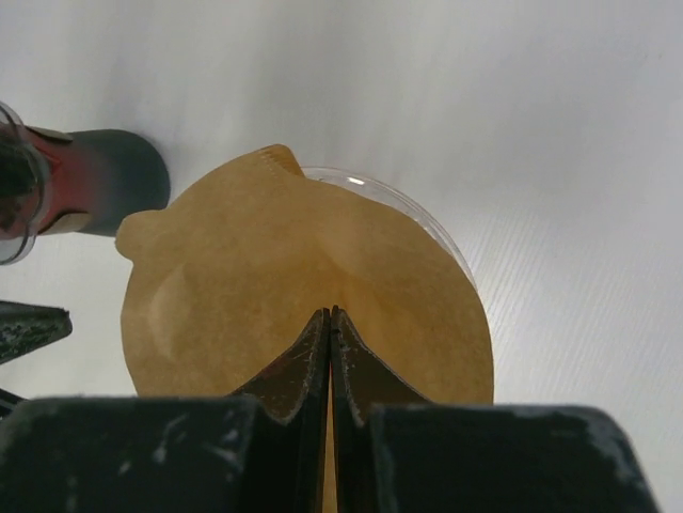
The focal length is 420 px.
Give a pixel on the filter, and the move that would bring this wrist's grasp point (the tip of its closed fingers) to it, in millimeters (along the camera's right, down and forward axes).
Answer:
(310, 290), offset (-8, -9, 9)

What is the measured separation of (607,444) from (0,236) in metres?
0.275

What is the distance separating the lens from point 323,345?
10.7 cm

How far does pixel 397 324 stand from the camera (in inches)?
5.42

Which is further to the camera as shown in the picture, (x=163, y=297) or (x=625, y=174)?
(x=625, y=174)

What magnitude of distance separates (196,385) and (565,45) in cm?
32.2

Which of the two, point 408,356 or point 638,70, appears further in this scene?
point 638,70

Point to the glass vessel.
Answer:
(427,222)

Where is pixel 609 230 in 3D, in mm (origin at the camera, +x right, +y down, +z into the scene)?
(198, -22, 306)

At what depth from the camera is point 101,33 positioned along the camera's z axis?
0.344 m

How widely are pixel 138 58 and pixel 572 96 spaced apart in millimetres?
340

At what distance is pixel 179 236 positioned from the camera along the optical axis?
0.124 meters

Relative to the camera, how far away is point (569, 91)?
0.972ft

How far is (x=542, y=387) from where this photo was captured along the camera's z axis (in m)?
0.332

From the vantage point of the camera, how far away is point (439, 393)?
121 millimetres

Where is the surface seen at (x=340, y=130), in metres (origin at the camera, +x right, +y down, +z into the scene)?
(0.000, -0.100, 0.326)

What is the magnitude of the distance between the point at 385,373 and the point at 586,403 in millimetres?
315

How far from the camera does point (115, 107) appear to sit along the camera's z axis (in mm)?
352

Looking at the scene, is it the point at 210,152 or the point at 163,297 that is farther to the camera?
the point at 210,152
